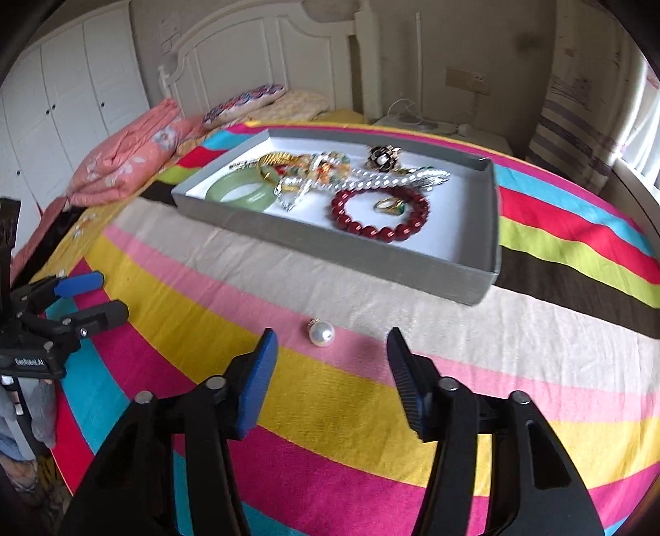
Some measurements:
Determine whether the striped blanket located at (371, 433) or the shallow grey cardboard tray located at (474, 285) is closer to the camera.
The striped blanket sits closer.
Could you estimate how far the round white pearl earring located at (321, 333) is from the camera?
I'd say 13 cm.
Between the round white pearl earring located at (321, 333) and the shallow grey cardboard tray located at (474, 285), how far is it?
Around 9 cm.
